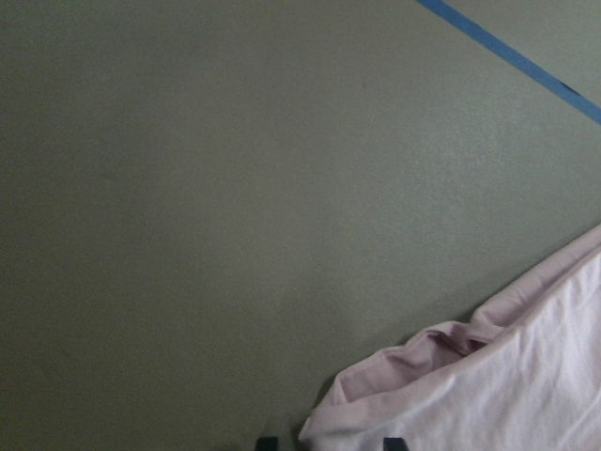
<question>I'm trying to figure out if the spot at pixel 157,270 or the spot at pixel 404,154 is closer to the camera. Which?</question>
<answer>The spot at pixel 157,270</answer>
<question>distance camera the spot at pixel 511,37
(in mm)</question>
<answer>242 millimetres</answer>
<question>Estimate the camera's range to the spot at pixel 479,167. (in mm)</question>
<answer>218 millimetres</answer>
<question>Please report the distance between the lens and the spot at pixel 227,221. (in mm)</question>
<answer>180 millimetres</answer>
